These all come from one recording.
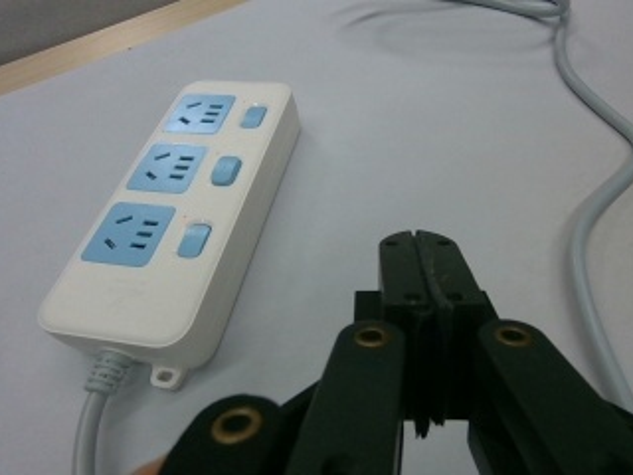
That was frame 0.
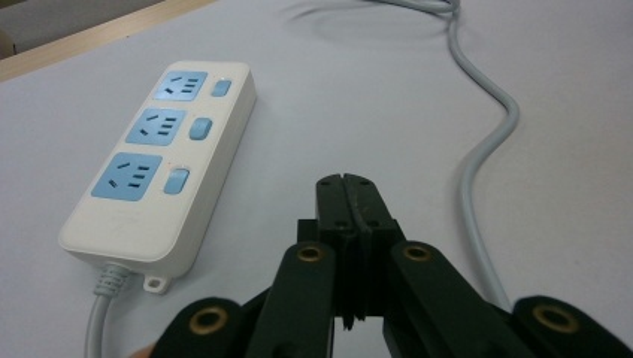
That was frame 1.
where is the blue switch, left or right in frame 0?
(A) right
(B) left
B
